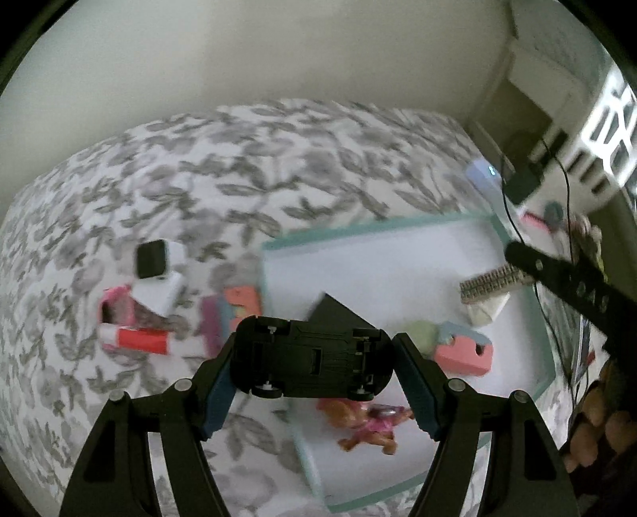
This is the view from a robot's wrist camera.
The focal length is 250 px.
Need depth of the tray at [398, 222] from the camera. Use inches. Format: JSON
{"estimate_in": 9}
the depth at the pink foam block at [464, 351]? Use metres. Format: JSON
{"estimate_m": 0.18}
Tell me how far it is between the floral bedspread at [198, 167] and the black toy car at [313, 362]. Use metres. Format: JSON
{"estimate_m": 0.28}
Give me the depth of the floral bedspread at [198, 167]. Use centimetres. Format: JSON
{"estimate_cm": 27}
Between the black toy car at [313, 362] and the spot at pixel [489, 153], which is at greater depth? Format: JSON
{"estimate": "spot at pixel [489, 153]"}
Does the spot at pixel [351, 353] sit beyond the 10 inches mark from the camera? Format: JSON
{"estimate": false}
